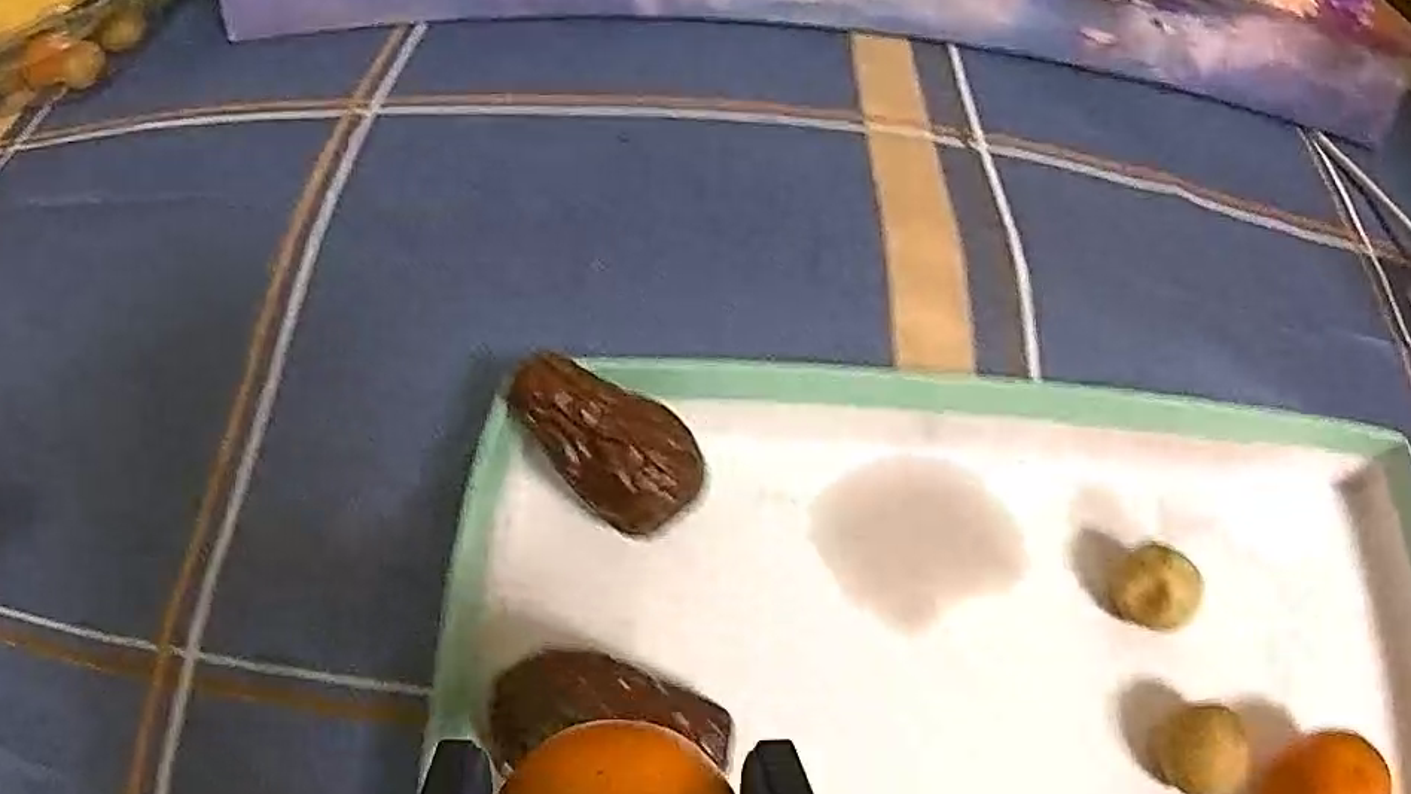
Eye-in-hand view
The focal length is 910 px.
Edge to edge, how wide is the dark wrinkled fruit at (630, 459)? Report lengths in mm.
Roughly 28 mm.
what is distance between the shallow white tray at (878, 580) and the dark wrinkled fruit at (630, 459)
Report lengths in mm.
Roughly 74 mm.
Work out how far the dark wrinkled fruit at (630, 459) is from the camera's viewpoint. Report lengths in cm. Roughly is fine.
Roughly 22 cm.
